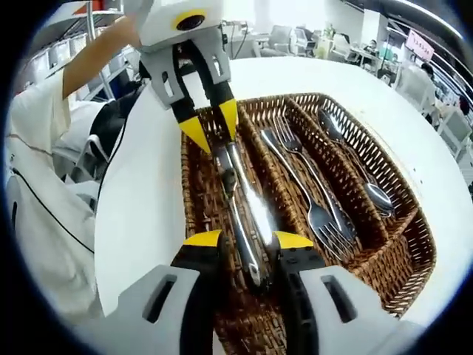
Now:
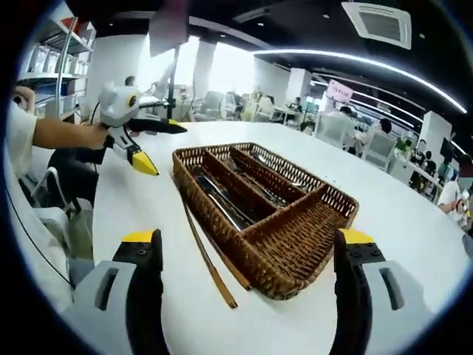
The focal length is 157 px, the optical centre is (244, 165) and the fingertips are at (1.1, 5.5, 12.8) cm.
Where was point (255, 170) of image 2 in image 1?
[318, 144]
